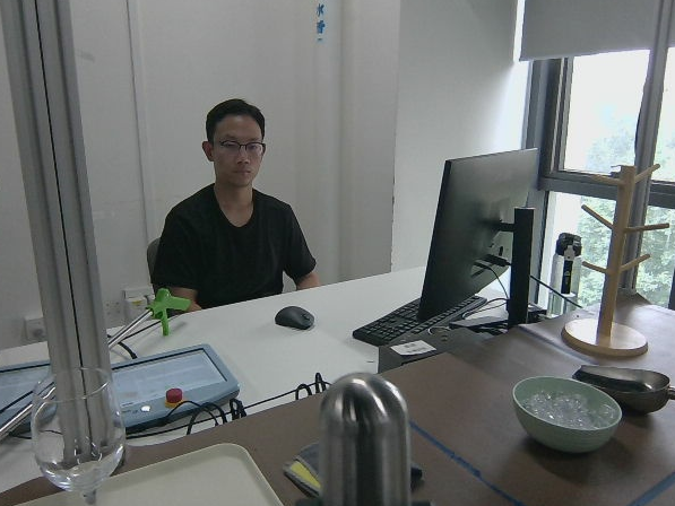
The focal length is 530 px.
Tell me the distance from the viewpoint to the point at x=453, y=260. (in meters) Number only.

1.051

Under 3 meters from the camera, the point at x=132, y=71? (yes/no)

yes

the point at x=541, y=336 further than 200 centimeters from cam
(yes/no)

no

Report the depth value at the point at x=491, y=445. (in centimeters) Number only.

70.7

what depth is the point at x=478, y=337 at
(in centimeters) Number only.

113.5

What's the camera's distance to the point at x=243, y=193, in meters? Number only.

1.752

